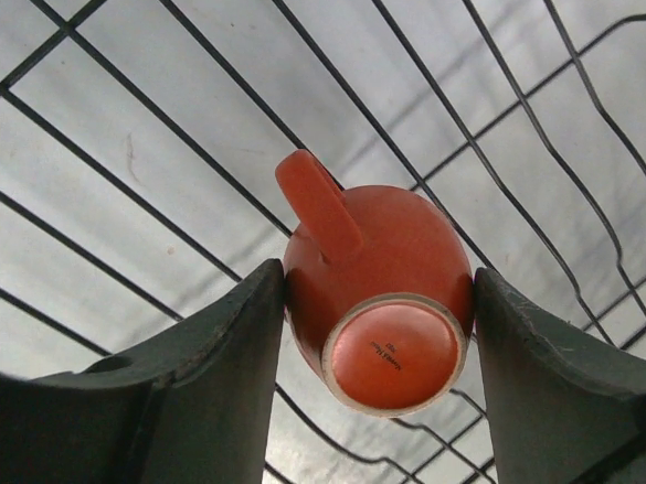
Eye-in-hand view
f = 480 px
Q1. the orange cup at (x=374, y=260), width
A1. Approximately 5.1 cm

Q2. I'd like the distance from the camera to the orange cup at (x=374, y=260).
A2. Approximately 12.2 cm

